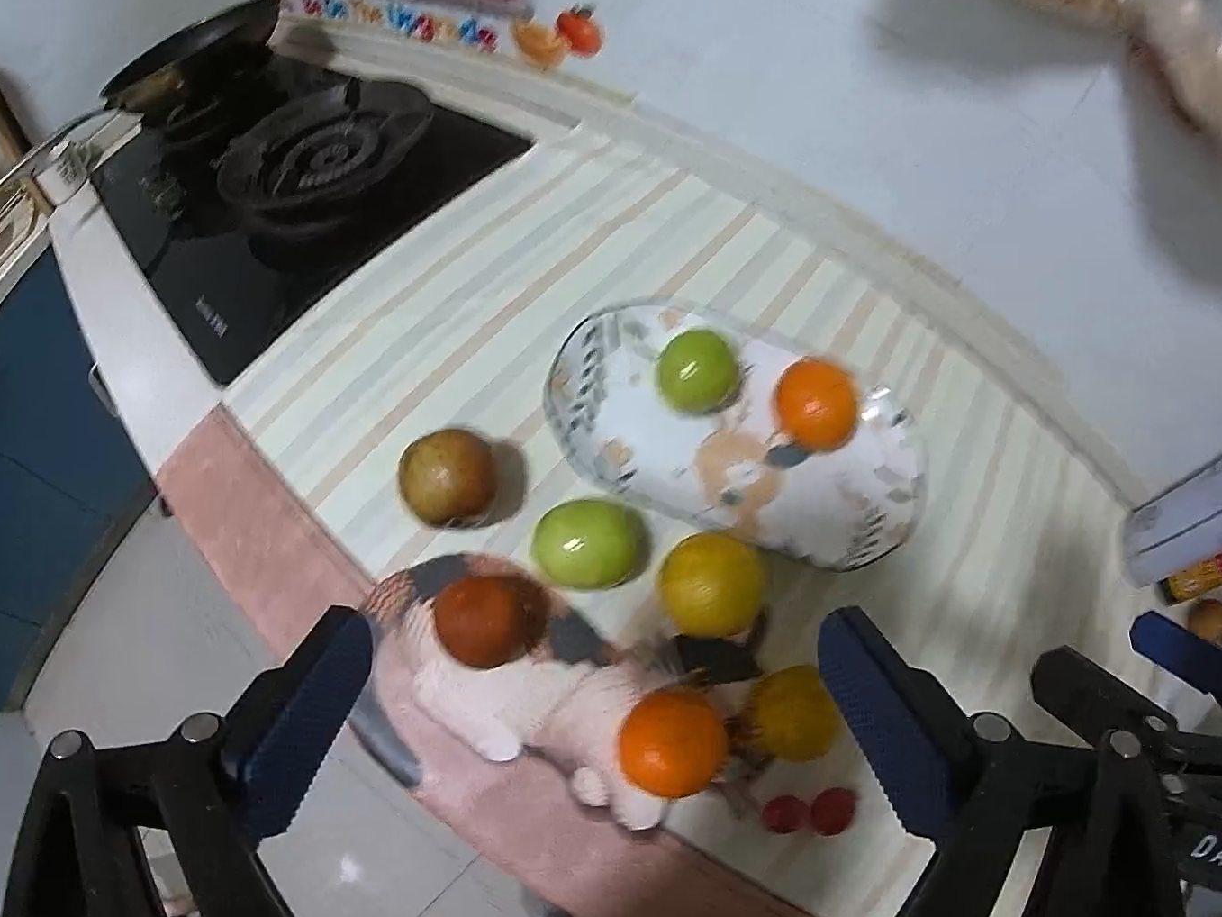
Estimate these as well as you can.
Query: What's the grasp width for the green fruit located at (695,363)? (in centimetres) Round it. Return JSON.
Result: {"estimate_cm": 6}
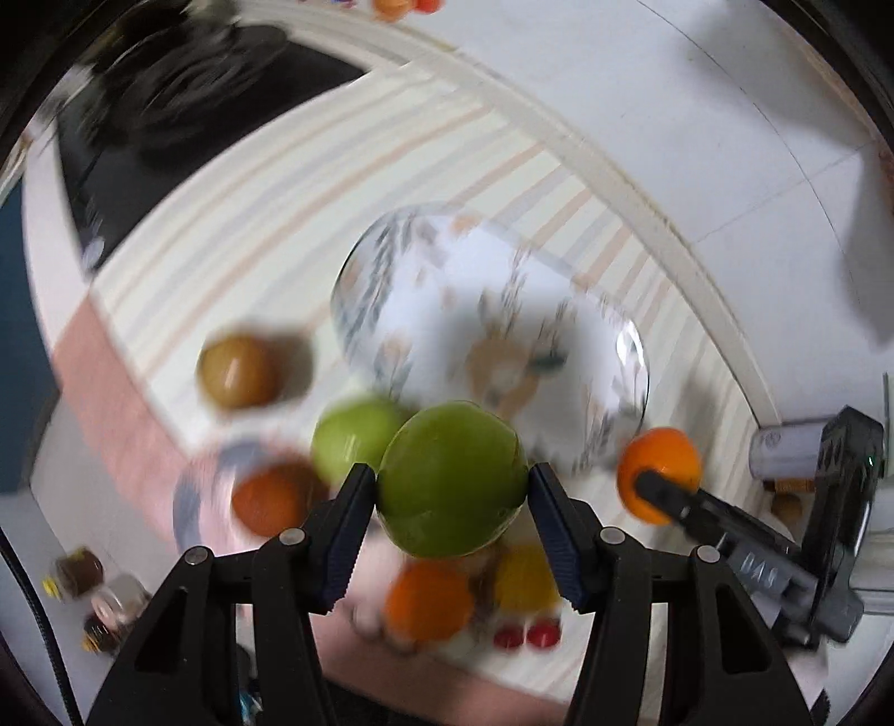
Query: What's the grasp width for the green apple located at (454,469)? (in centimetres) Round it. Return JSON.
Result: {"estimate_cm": 5}
